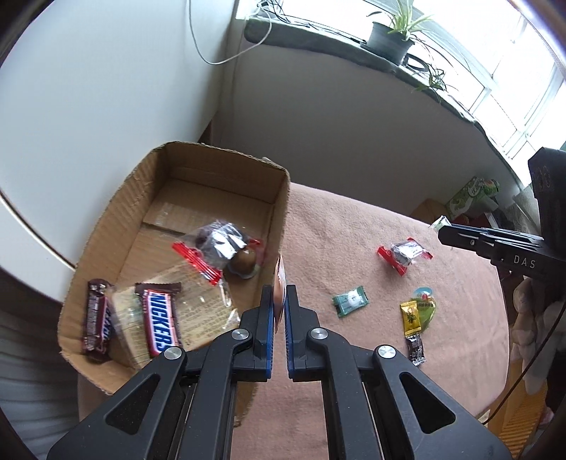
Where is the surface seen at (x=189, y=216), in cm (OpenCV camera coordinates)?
(-10.5, -2.2, 24.1)

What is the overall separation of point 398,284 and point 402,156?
0.623 metres

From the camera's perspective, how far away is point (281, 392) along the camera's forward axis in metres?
0.173

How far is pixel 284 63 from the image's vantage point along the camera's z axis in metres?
0.461

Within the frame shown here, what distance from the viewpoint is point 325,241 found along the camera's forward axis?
274 mm

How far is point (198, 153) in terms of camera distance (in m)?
0.233

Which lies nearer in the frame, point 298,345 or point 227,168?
point 298,345

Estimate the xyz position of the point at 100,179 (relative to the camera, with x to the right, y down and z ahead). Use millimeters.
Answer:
(-195, -61, 173)

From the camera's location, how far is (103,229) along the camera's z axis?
6.27 inches

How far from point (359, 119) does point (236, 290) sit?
641mm

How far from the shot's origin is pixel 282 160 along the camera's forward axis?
30.59 inches

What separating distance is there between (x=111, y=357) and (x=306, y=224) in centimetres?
28.0

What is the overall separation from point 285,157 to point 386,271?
60.1 centimetres

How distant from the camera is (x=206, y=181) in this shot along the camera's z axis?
0.266 metres

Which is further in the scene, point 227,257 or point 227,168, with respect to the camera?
point 227,168

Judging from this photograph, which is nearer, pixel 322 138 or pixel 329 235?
pixel 329 235

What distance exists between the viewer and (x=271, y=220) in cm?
26.4
